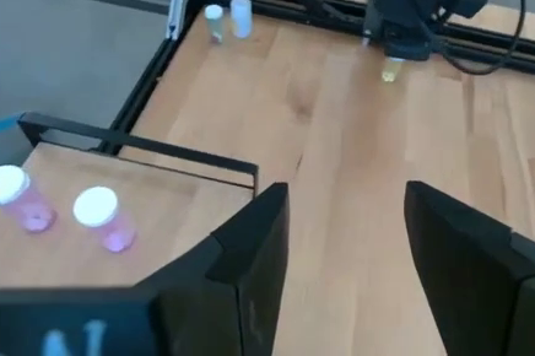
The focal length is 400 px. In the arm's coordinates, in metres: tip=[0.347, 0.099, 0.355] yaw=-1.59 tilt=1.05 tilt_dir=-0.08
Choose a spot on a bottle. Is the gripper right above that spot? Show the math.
Bottle: pixel (9, 190)
Going straight down, the gripper lands: below the image
Gap right in the image ≈ -0.201 m
Gap up in the image ≈ 0.078 m
Image right, in the arm's axes = (cos(yaw), sin(yaw)) = (cos(-1.59), sin(-1.59)) = (-0.019, -1.000)
Image up, in the arm's axes = (-sin(yaw), cos(yaw)) = (1.000, -0.019)
Move = gap right · image right + gap up · image up = -0.201 · (-0.019, -1.000) + 0.078 · (1.000, -0.019) = (0.082, 0.200) m
New position = tip + move = (0.347, 0.099) + (0.082, 0.200) = (0.429, 0.299) m
Length of the move = √(0.082² + 0.200²) = 0.216 m
Lined up (within 0.02 m)? 0.216 ≥ 0.02, so no
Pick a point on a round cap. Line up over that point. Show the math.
Round cap: pixel (96, 206)
Going straight down, the gripper lands: below the image
Gap right in the image ≈ -0.141 m
Gap up in the image ≈ 0.070 m
Image right, in the arm's axes = (cos(yaw), sin(yaw)) = (cos(-1.59), sin(-1.59)) = (-0.019, -1.000)
Image up, in the arm's axes = (-sin(yaw), cos(yaw)) = (1.000, -0.019)
Move = gap right · image right + gap up · image up = -0.141 · (-0.019, -1.000) + 0.070 · (1.000, -0.019) = (0.073, 0.140) m
New position = tip + move = (0.347, 0.099) + (0.073, 0.140) = (0.420, 0.239) m
Length of the move = √(0.073² + 0.140²) = 0.158 m
Lined up already (within 0.02 m)? 0.158 ≥ 0.02, so no
